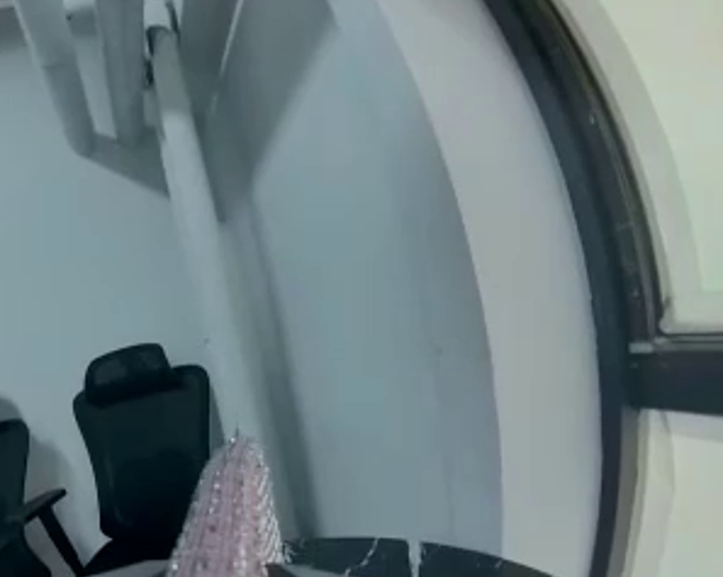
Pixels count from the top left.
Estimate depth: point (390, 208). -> 58.1 centimetres.
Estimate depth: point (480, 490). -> 45.5 centimetres.
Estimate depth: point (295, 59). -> 73.7 centimetres.
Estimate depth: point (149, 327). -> 120.7 centimetres.
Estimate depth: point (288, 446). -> 110.2 centimetres.
